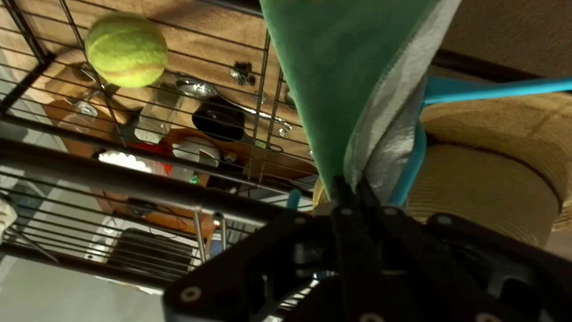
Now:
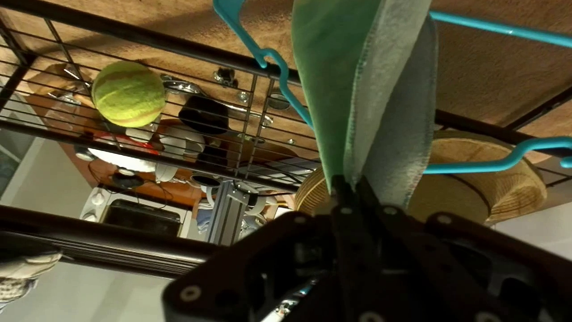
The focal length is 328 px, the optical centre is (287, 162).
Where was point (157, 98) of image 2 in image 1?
[157, 51]
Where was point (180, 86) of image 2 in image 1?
[195, 87]
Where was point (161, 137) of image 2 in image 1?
[174, 147]
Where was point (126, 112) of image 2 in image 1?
[119, 60]
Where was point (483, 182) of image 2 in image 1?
[550, 167]
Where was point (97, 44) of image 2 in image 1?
hidden
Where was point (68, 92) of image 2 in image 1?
[83, 101]
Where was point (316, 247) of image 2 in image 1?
on the gripper
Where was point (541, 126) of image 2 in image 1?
out of view
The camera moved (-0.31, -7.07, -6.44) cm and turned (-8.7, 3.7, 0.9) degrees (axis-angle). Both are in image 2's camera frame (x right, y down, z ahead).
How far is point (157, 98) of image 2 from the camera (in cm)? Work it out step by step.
Match in image 1: (157, 51)
Lens distortion: small
With the camera's turn undone = (157, 51) rotated by (8.7, -3.7, -0.9) degrees = (120, -10)
Shift in y = -10 - 98 = -108 px
Pixels from centre = -10 - 162 = -172 px
Depth = (focal length * move down - pixels from centre * move ahead) / shift = (328 * (-7.07) - (-172) * (-6.44)) / (-108) = (-2318.96 - 1107.68) / (-108) = -3426.64 / (-108) = 31.7 cm
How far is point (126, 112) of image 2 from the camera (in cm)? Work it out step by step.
Match in image 1: (119, 60)
Lens distortion: small
With the camera's turn undone = (119, 60) rotated by (8.7, -3.7, -0.9) degrees = (77, 0)
Shift in y = 0 - 112 = -112 px
Pixels from centre = 0 - 162 = -162 px
Depth = (focal length * move down - pixels from centre * move ahead) / shift = (328 * (-7.07) - (-162) * (-6.44)) / (-112) = (-2318.96 - 1043.28) / (-112) = -3362.24 / (-112) = 30.0 cm
